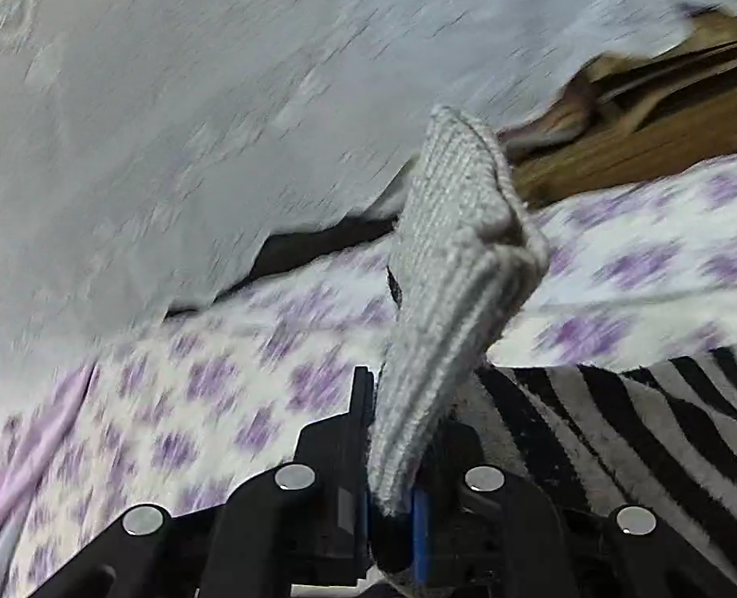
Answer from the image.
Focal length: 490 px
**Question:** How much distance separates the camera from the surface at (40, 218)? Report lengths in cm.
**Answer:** about 65.6 cm

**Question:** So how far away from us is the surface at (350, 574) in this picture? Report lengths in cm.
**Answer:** about 6.9 cm

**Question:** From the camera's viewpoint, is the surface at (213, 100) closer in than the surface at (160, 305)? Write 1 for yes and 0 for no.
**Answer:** 1

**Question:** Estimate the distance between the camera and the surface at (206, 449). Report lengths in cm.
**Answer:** about 43.2 cm

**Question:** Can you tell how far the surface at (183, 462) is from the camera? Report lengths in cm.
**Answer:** about 42.6 cm

